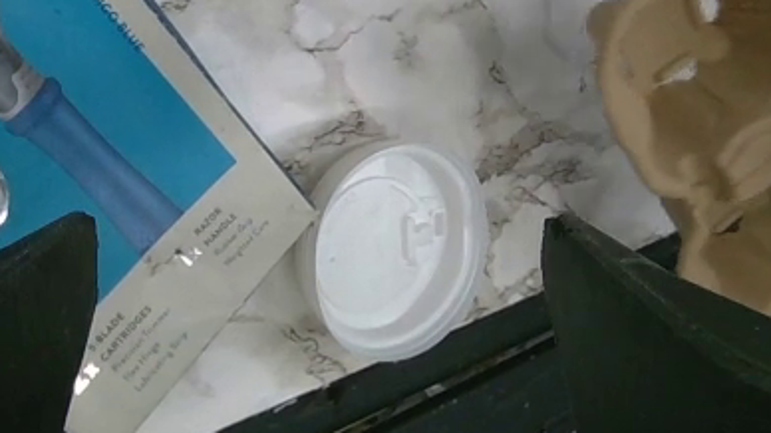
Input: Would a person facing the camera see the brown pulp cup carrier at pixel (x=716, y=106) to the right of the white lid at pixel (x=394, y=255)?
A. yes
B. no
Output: B.
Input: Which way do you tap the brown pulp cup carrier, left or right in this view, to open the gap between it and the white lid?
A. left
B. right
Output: B.
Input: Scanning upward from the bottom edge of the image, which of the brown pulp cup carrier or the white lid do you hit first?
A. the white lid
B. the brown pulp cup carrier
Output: A.
